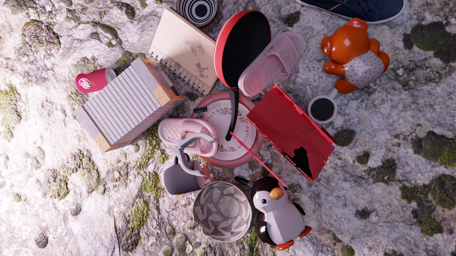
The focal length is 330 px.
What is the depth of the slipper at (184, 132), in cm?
95.2
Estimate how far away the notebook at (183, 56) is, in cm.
94.1
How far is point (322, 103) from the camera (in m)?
0.86
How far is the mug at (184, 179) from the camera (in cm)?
94.0
